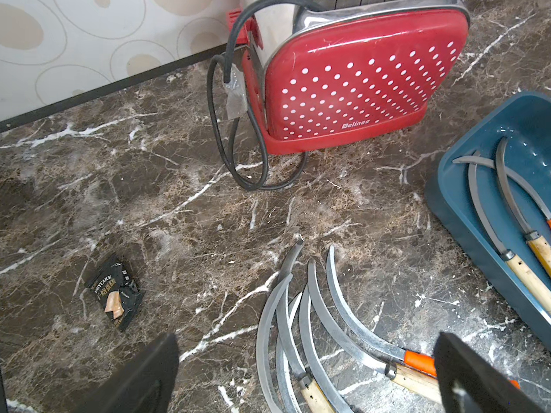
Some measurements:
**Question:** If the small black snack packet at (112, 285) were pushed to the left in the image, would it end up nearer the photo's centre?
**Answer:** no

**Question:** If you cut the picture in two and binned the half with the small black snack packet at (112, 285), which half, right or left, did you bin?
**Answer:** left

